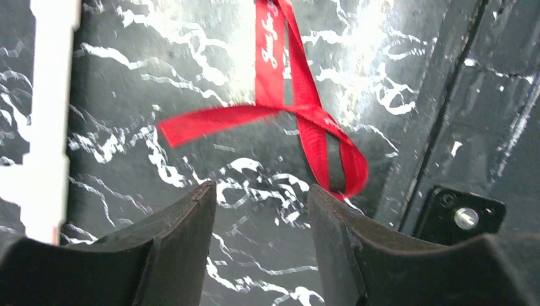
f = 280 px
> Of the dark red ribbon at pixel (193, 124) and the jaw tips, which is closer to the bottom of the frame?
The jaw tips are nearer the bottom of the frame than the dark red ribbon at pixel (193, 124).
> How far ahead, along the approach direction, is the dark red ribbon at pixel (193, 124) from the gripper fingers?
Around 4.3 in to go.
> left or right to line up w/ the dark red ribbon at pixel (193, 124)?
left
